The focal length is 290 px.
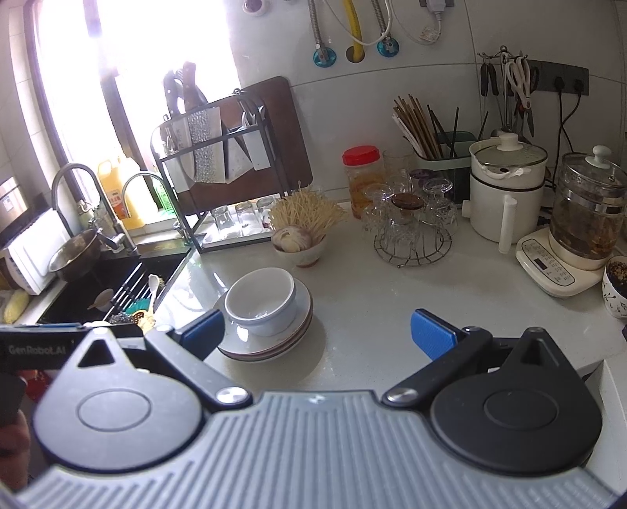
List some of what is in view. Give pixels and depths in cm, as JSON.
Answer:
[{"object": "white pot", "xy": [506, 196], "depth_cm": 46.2}]

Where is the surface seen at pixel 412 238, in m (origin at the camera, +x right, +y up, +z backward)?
(0.172, 0.004, -0.511)

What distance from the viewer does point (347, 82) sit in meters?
0.641

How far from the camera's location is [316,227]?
58.8cm

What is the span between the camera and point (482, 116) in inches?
24.36

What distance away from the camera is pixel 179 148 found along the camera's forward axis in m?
0.617

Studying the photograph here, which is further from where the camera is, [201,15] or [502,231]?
[201,15]

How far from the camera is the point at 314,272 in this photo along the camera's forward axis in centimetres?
60.7

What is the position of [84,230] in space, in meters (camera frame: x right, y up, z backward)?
(-1.130, 0.050, -1.069)

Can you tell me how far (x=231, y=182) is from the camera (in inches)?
28.44

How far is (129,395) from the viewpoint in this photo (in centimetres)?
4.8

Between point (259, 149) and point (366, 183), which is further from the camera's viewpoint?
point (366, 183)

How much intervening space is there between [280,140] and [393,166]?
0.928 feet

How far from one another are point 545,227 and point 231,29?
90.5 centimetres

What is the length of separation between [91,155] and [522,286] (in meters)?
1.543

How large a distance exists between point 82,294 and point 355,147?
121.8 cm

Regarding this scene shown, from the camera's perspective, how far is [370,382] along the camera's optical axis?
0.372 m

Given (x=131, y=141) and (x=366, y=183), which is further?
(x=131, y=141)
